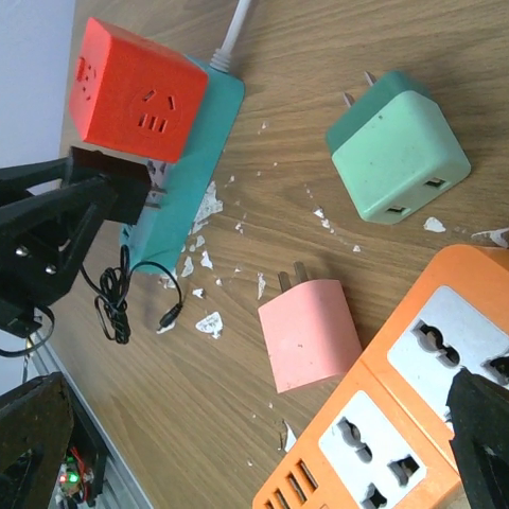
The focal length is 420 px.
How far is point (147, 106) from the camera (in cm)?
23.1
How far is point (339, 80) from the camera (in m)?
0.207
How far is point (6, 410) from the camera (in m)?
0.074
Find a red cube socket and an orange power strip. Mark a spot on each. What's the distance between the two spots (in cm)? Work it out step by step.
Red cube socket: pixel (136, 95), depth ≈ 22.5 cm
Orange power strip: pixel (374, 450), depth ≈ 14.4 cm
Difference in the image plane ≈ 18.9 cm
Depth difference = 22.5 - 14.4 = 8.1 cm
Total distance = sqrt(difference in the image plane^2 + depth difference^2) = sqrt(18.9^2 + 8.1^2) = 20.6 cm
